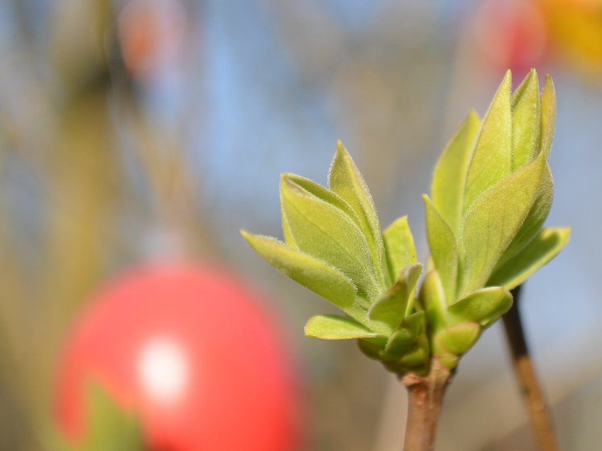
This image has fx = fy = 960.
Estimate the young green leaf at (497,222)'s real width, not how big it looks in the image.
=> 0.8 cm.
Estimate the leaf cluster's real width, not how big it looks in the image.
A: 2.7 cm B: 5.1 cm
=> B
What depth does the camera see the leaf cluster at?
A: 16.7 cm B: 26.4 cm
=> A
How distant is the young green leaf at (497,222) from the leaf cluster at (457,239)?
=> 1.0 cm.
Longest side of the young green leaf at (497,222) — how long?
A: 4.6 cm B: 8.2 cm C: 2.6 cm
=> C
